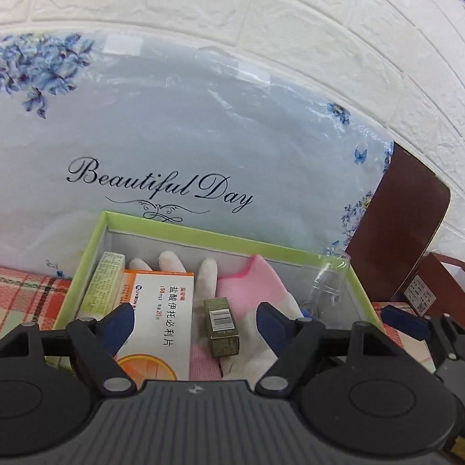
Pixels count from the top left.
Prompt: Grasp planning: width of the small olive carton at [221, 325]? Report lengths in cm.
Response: 2.4

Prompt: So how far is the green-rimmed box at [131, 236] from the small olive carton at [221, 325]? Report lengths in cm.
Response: 11.8

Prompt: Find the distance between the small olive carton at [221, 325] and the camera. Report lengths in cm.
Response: 21.1

